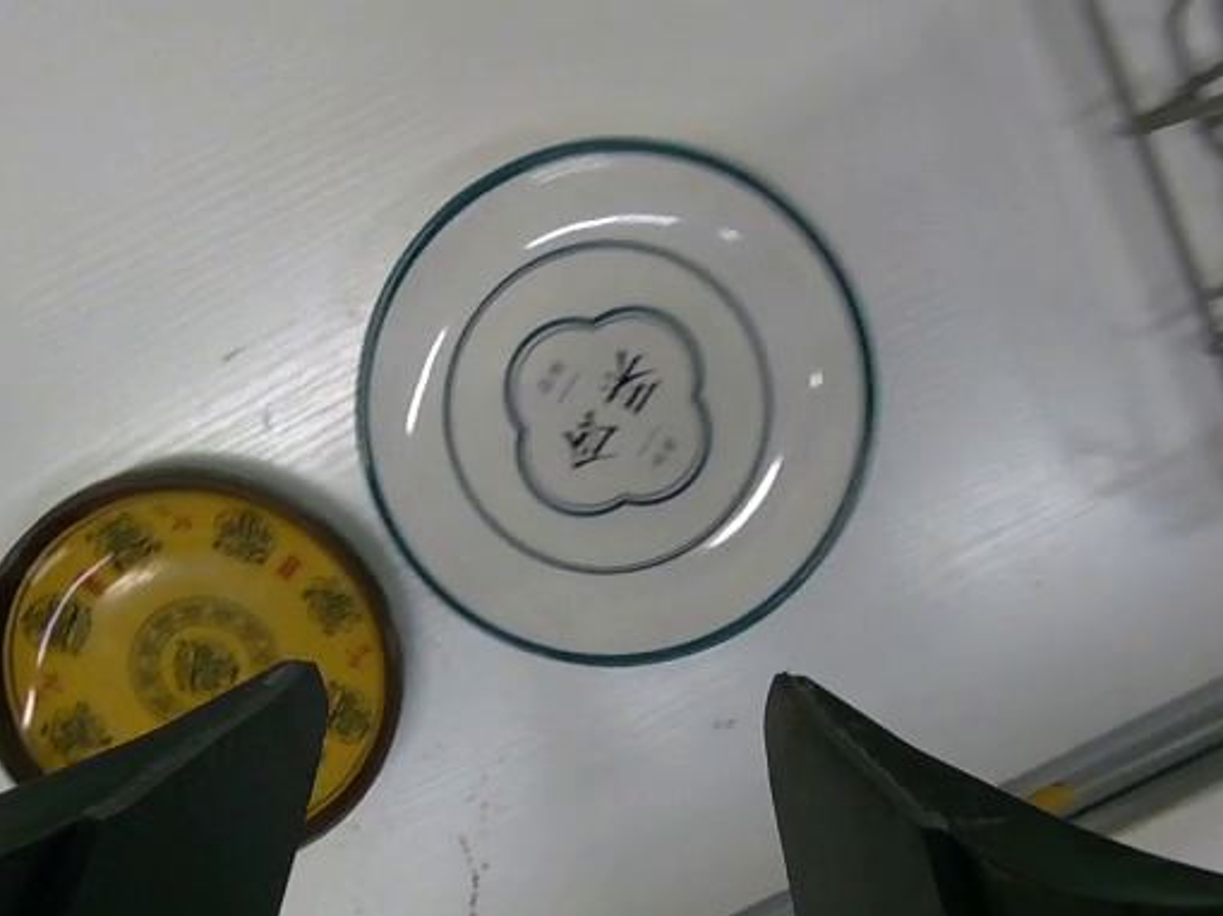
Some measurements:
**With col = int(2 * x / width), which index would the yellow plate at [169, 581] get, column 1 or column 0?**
column 0

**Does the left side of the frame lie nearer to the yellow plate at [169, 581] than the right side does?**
yes

